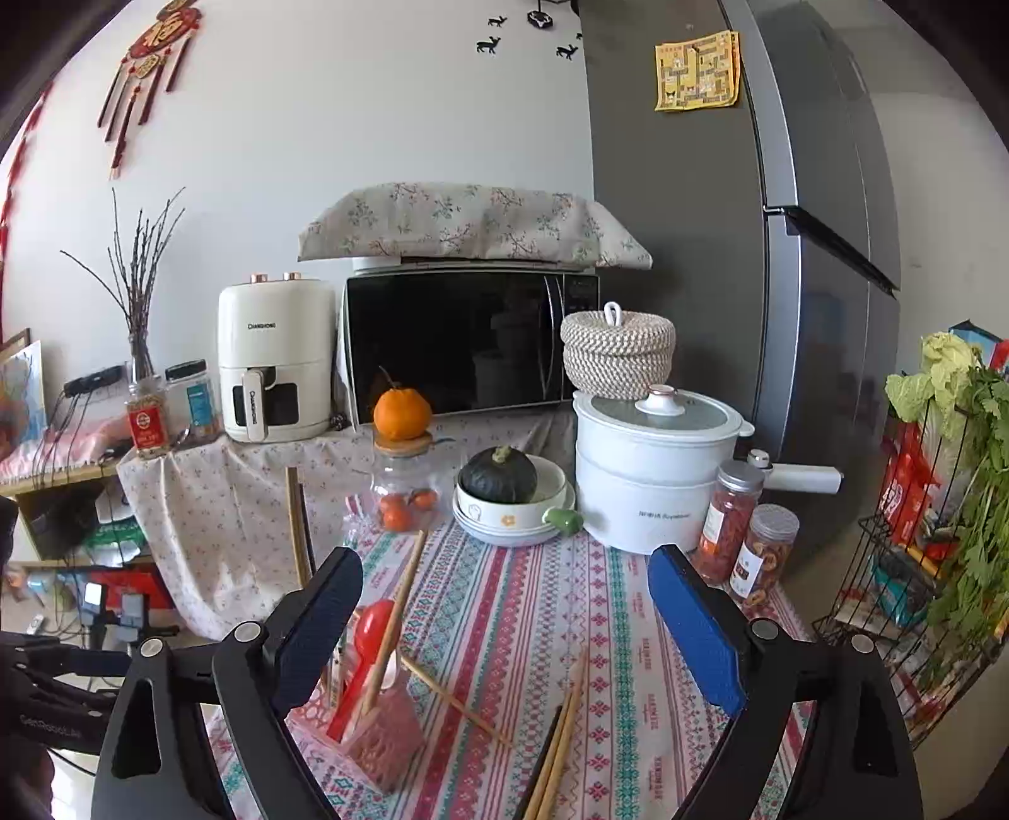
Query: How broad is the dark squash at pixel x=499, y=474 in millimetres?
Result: 103 mm
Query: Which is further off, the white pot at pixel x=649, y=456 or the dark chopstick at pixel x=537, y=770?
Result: the white pot
